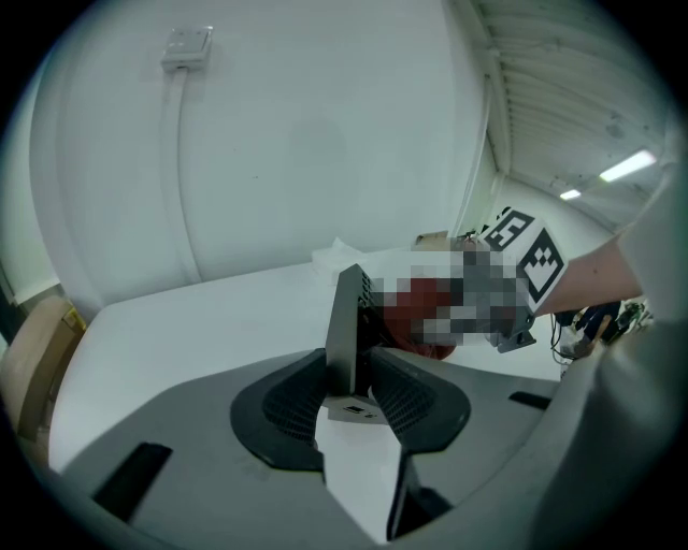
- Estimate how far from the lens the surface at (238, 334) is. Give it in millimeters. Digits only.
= 216
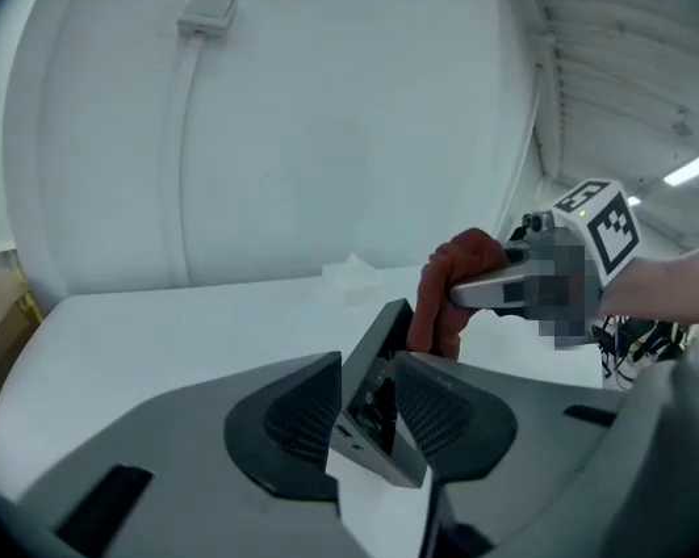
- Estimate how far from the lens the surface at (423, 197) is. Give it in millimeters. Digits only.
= 655
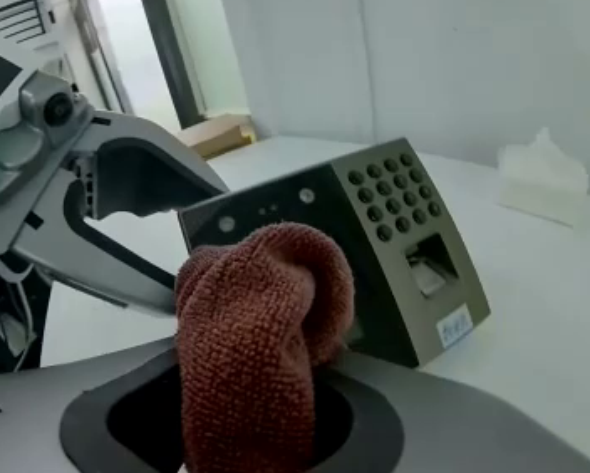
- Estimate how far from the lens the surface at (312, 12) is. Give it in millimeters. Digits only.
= 434
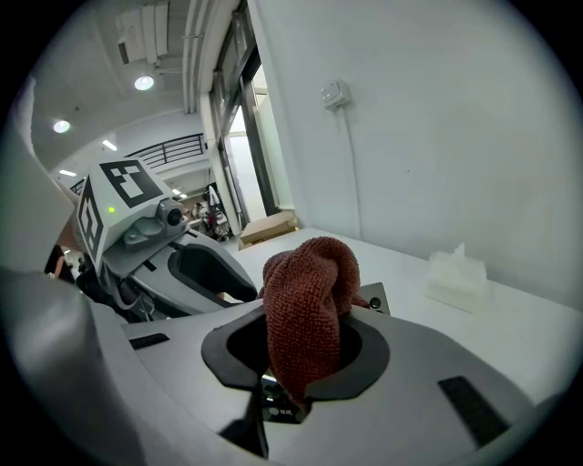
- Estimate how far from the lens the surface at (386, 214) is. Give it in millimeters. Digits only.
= 380
